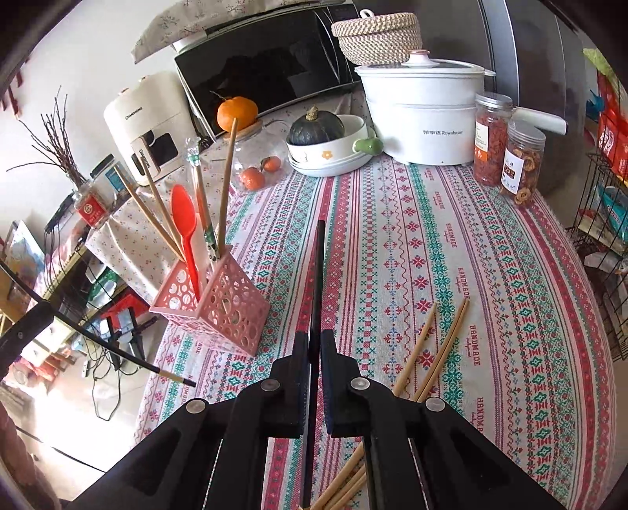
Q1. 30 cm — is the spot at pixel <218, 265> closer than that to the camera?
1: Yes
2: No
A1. 1: Yes

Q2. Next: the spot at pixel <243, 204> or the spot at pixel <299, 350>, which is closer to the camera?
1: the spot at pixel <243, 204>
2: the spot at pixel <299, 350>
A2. 2: the spot at pixel <299, 350>

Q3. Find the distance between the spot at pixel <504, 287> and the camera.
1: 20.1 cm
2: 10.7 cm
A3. 1: 20.1 cm

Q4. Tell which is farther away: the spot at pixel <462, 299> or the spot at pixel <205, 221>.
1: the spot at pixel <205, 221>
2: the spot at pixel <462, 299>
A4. 2: the spot at pixel <462, 299>

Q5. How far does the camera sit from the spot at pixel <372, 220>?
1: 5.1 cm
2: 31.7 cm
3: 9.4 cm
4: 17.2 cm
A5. 2: 31.7 cm

